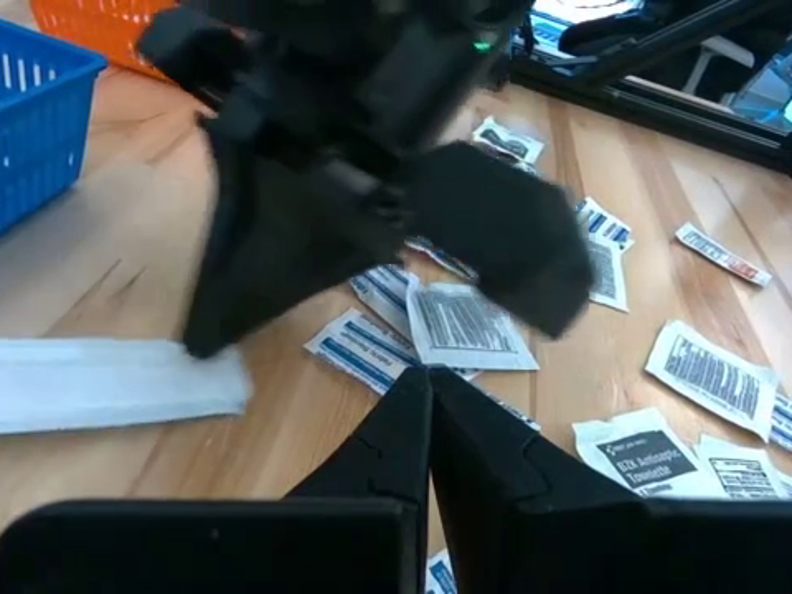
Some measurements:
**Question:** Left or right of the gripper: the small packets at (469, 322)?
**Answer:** right

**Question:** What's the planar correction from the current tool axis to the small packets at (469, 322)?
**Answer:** right 2.8 cm, down 3.4 cm

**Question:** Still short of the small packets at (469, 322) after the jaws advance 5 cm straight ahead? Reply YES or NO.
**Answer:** YES

